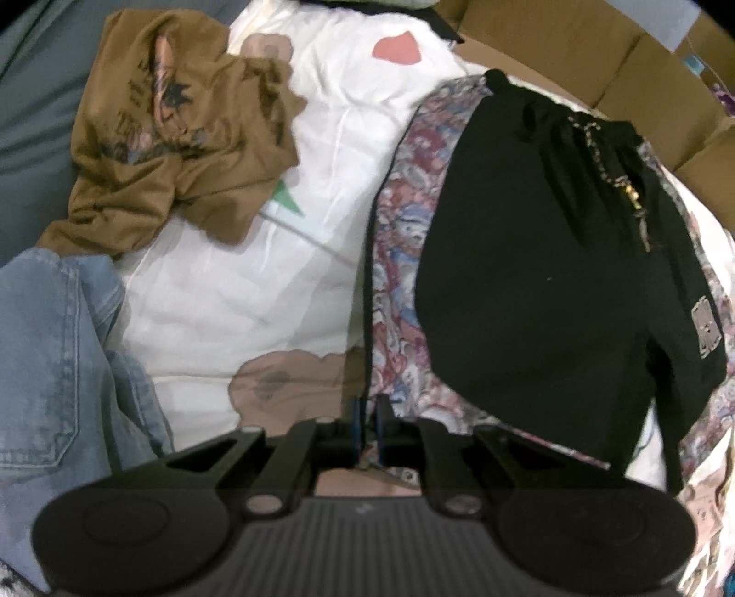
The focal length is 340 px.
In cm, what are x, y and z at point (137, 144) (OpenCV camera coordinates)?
(-20.3, -15.4, 25.3)

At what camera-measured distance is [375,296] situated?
275mm

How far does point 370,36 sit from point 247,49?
16.7cm

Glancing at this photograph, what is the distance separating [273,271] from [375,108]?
225 mm

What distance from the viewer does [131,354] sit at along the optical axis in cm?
27.0

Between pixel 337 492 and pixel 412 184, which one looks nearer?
pixel 337 492

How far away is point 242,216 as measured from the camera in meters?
0.290

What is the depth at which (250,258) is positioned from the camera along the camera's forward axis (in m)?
0.300

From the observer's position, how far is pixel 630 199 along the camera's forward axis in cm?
32.9

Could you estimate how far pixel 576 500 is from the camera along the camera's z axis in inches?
2.00

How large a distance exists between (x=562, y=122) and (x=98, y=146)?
0.564 meters

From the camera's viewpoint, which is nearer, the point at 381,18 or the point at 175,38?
the point at 175,38

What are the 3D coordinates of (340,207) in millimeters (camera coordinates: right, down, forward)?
(-9, -94, 315)

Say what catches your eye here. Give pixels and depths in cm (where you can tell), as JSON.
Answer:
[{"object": "crumpled T-shirt", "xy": [174, 152], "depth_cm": 26.8}, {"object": "jeans", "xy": [55, 358]}]

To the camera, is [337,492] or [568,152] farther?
[568,152]

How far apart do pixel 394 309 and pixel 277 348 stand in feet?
0.339

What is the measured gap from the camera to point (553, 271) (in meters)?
0.302

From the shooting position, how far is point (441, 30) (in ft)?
1.309
